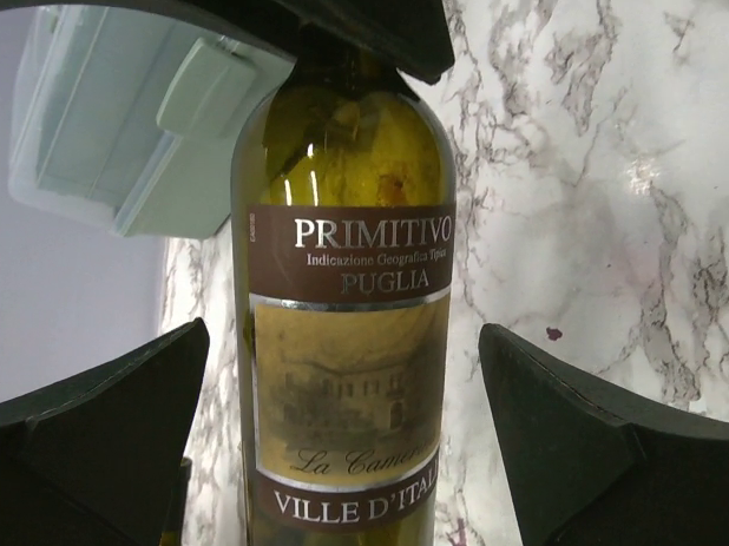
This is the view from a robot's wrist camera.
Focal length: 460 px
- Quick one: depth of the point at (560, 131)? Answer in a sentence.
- The depth of the point at (560, 131) is 28.8 cm.
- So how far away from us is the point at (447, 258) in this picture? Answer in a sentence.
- The camera is separated from the point at (447, 258) by 14.3 cm.
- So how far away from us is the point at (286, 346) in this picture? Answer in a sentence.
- Looking through the camera, the point at (286, 346) is about 13.1 cm away.
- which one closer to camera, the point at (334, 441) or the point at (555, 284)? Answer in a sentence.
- The point at (334, 441) and the point at (555, 284) differ in depth, and the closer of them is the point at (334, 441).
